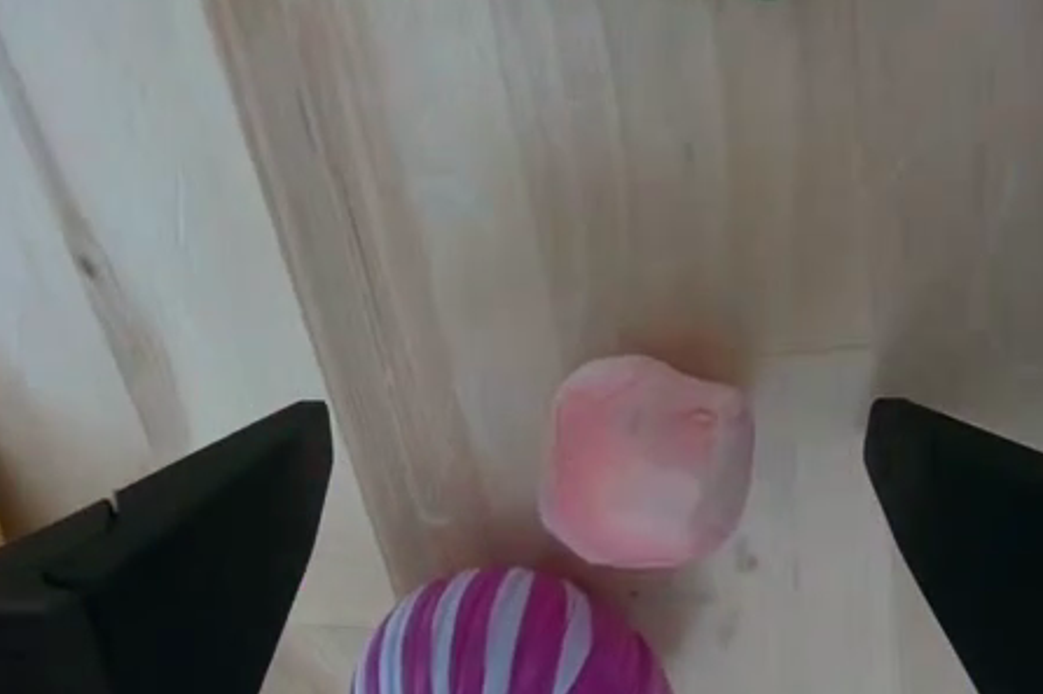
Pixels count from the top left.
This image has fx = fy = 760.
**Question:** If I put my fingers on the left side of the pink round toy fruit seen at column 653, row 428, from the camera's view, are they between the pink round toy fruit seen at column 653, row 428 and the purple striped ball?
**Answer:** yes

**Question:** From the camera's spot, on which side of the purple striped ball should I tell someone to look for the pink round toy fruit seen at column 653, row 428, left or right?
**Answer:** right

